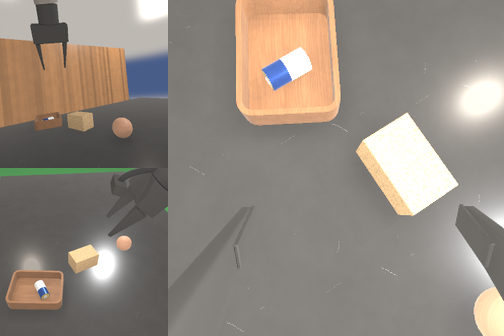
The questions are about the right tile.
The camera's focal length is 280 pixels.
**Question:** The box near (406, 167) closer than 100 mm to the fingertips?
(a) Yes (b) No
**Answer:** b

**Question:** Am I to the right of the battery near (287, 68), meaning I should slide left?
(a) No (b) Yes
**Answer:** b

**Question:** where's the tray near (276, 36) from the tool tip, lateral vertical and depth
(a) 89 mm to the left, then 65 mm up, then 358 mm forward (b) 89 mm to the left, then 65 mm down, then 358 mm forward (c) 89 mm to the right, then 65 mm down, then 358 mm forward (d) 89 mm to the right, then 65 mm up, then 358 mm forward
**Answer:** a

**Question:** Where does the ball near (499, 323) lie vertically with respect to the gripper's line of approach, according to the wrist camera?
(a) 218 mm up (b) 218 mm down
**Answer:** b

